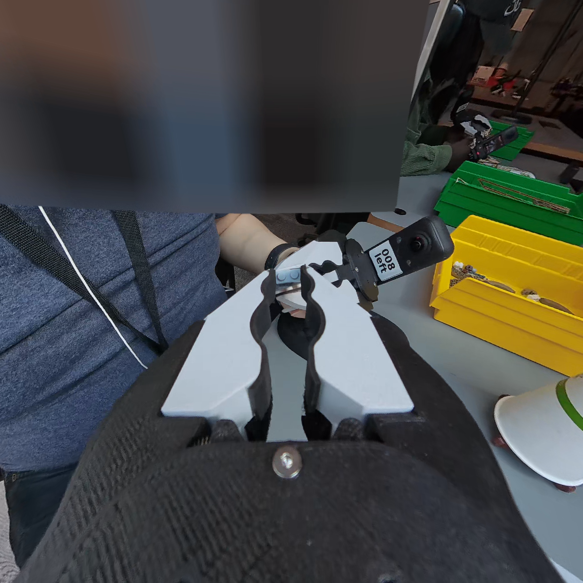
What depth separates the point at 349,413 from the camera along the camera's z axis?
2.57 inches

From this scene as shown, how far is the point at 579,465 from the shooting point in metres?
0.225

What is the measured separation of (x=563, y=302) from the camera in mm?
455

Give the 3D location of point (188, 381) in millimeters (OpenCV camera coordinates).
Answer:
(-30, 26, 71)

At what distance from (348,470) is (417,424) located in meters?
0.023

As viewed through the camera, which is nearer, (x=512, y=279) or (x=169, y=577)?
(x=169, y=577)

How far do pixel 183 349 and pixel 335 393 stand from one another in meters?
0.051

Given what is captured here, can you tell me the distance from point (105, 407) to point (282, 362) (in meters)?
0.194

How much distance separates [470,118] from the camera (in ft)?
2.913

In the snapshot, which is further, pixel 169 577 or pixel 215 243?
pixel 215 243

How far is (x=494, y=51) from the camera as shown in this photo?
820mm

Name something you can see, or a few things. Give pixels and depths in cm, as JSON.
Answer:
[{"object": "green bin", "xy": [492, 195], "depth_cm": 53.0}, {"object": "grey two-stud plate", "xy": [288, 275], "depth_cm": 15.5}, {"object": "grey table", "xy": [477, 389], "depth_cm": 32.6}, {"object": "yellow bin", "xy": [504, 318], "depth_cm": 34.0}, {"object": "white paper bowl", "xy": [542, 432], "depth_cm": 23.9}]

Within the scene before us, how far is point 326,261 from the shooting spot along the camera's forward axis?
0.216 meters

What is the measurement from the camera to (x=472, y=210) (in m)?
0.570

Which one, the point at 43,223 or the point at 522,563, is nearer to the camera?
the point at 522,563

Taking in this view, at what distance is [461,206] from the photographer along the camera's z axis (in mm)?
576

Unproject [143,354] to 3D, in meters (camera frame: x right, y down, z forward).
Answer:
(-0.158, 0.067, 0.261)

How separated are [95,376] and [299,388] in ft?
0.704
